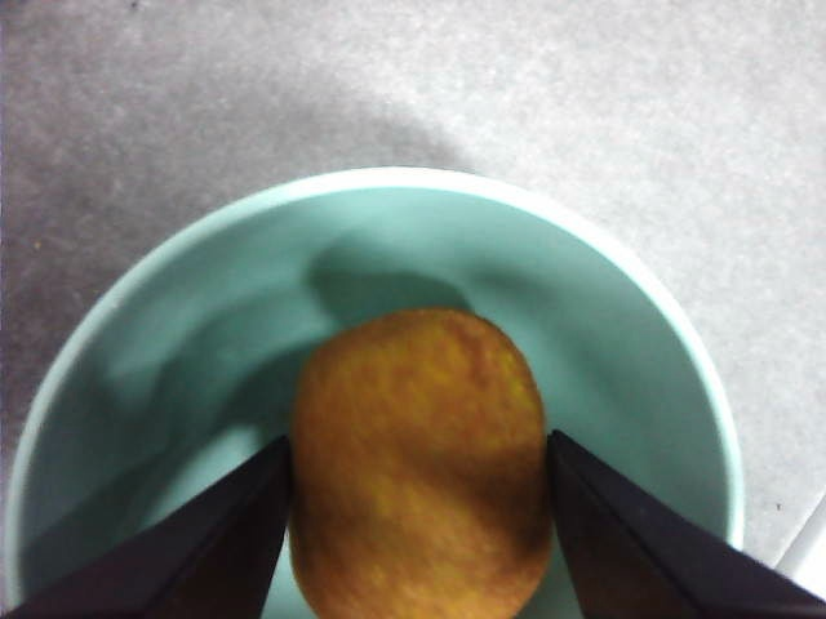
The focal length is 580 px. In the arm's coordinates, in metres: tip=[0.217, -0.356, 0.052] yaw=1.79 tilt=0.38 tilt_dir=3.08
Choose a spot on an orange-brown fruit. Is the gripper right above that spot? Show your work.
Orange-brown fruit: at (420, 451)
Spot straight below the gripper: (427, 450)
Error right in the image ≈ -0.004 m
Error up in the image ≈ 0.005 m
Image right, in the arm's axes = (cos(yaw), sin(yaw)) = (cos(1.79), sin(1.79)) = (-0.217, 0.976)
Image up, in the arm's axes = (-sin(yaw), cos(yaw)) = (-0.976, -0.217)
Move = error right × image right + error up × image up = -0.004 × (-0.217, 0.976) + 0.005 × (-0.976, -0.217) = (-0.004, -0.005) m
New position = tip + move = (0.217, -0.356) + (-0.004, -0.005) = (0.213, -0.361) m
Length of the move = √((-0.004)² + (-0.005)²) = 0.006 m
Lined up (within 0.02 m)? 0.006 < 0.02, so yes
